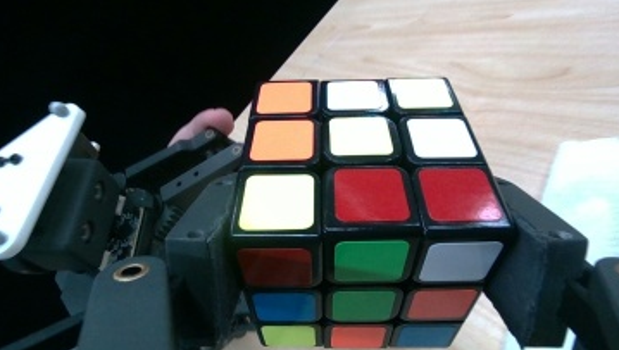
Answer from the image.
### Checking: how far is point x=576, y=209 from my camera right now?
195 mm

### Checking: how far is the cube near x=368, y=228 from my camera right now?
74 mm

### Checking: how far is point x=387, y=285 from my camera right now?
85 mm

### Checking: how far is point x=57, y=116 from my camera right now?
149 mm

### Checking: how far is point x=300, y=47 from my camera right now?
547 mm

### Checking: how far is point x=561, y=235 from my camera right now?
67 mm

